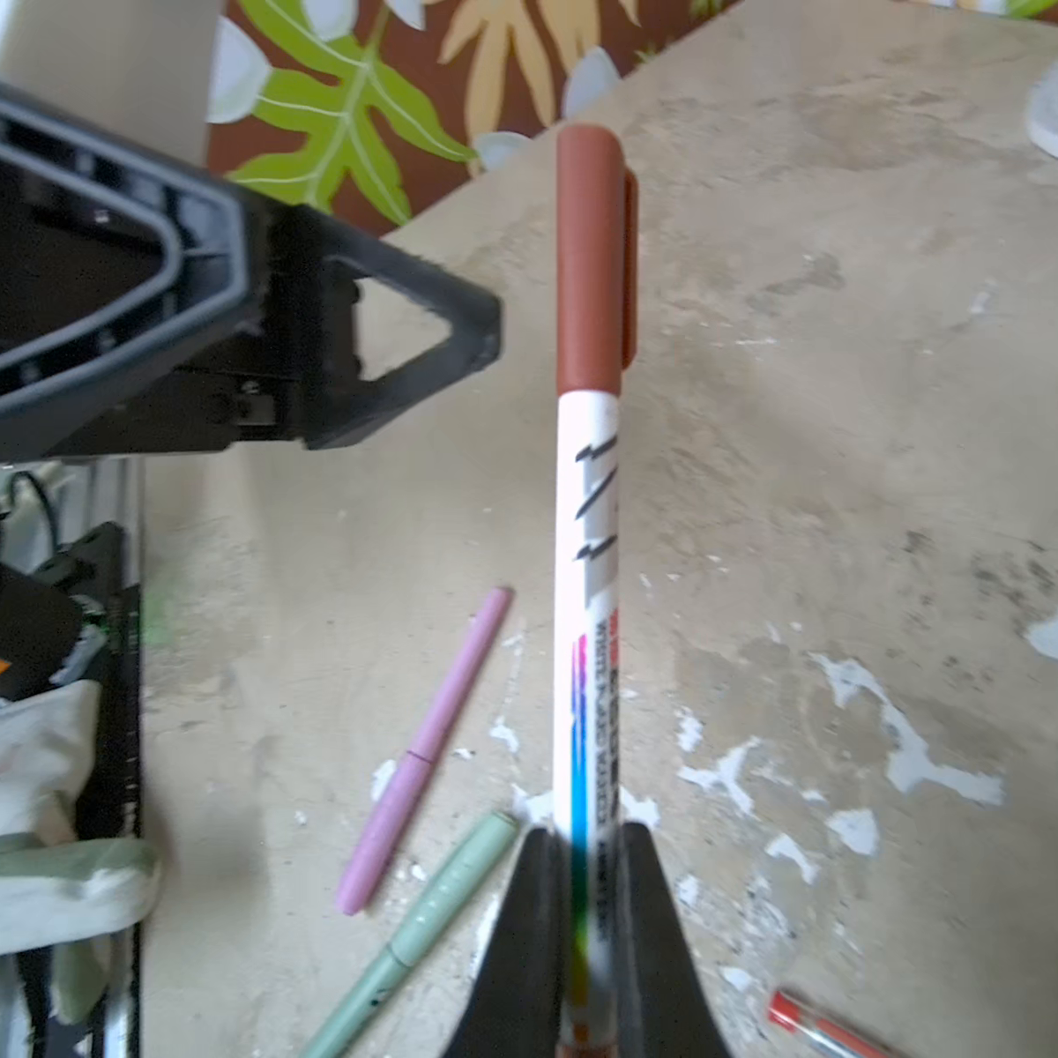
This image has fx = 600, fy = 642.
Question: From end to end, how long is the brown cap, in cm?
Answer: It's 4.1 centimeters long.

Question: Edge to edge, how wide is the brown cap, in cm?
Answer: About 1.3 centimeters.

